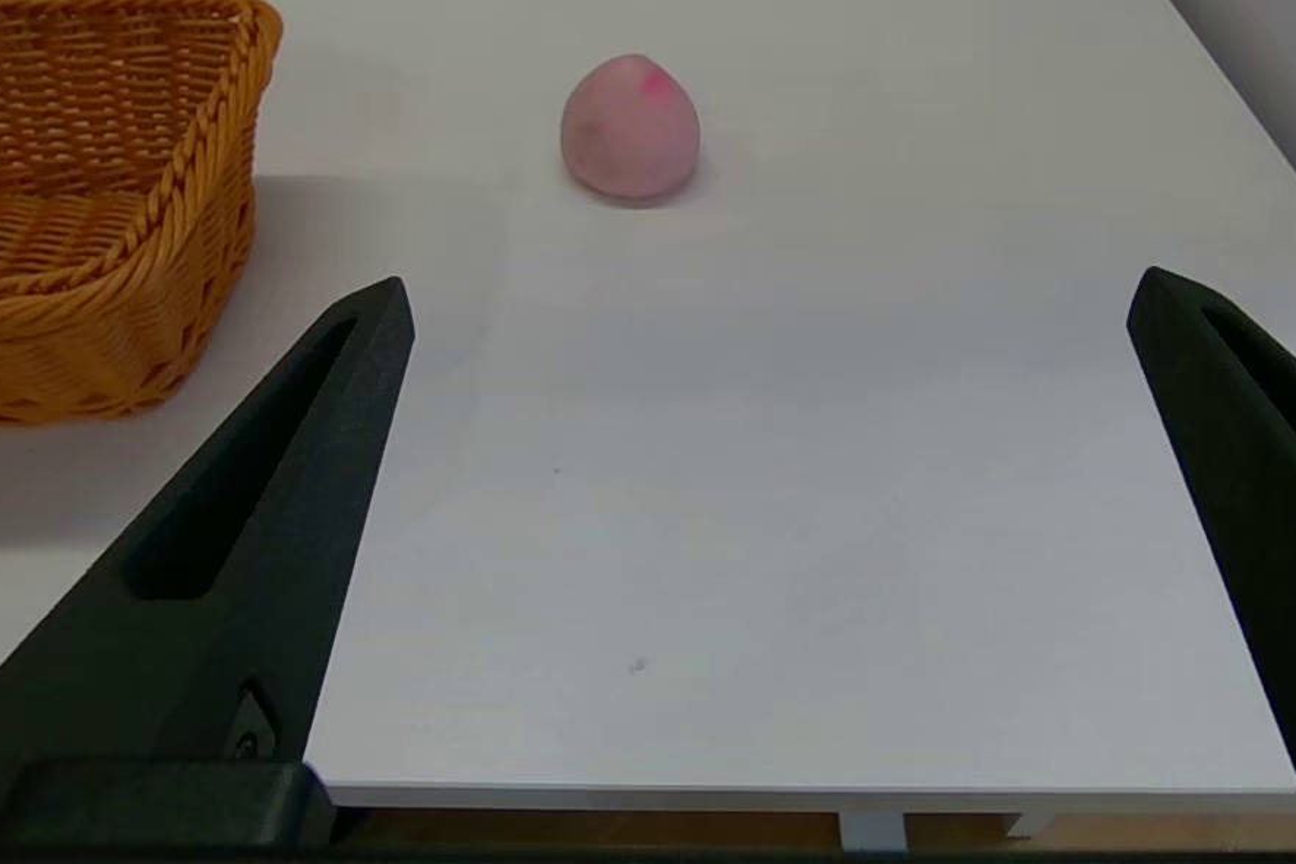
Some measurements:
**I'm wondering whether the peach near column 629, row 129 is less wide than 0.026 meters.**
No

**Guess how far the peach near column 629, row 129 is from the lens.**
Around 0.391 meters.

